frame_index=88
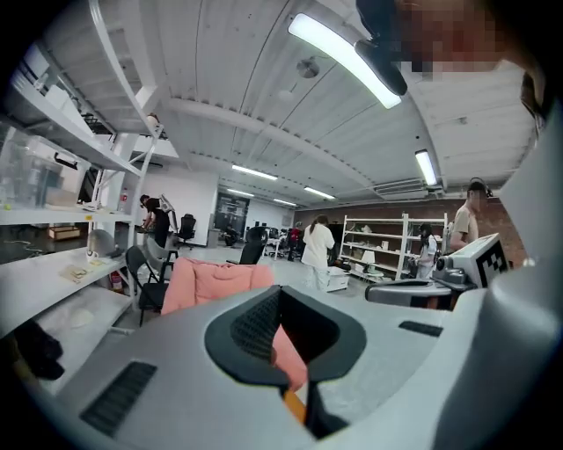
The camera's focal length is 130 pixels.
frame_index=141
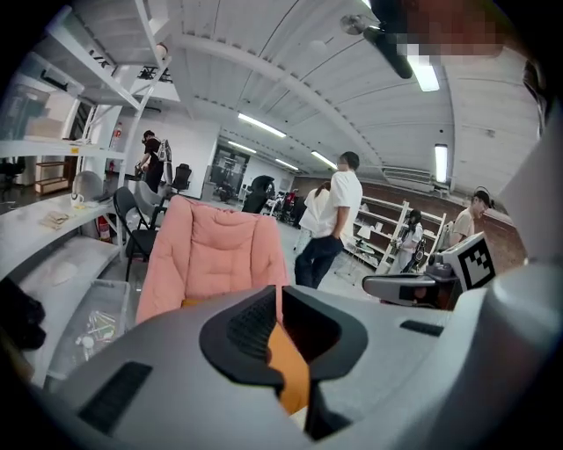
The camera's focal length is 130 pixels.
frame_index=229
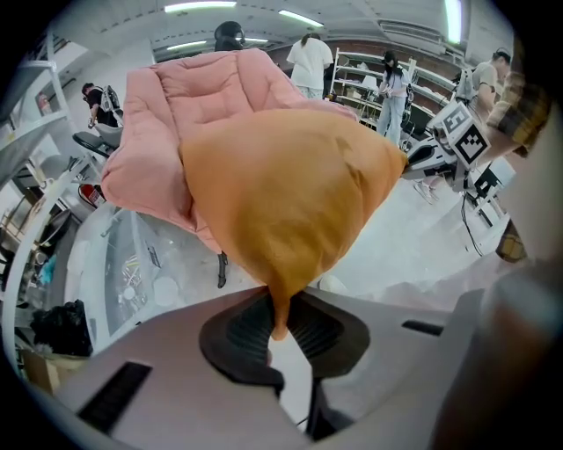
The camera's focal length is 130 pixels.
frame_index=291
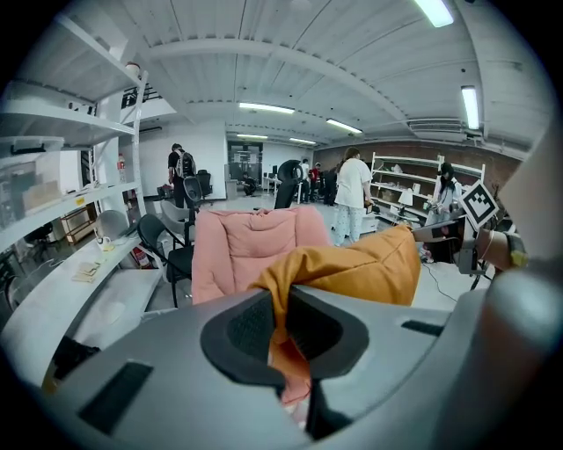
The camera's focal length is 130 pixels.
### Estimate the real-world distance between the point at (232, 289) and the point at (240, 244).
0.2 meters

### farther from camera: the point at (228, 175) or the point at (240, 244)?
the point at (228, 175)

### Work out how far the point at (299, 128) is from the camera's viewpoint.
4.5 meters

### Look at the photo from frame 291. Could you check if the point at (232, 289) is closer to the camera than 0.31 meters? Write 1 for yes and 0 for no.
0

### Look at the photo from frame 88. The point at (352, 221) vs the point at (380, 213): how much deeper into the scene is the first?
0.7 meters

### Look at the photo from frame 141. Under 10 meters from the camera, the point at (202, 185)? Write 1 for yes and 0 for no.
1

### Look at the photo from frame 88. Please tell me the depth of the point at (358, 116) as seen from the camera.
1.5 meters

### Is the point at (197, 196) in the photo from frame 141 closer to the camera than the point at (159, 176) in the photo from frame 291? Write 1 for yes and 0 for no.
0

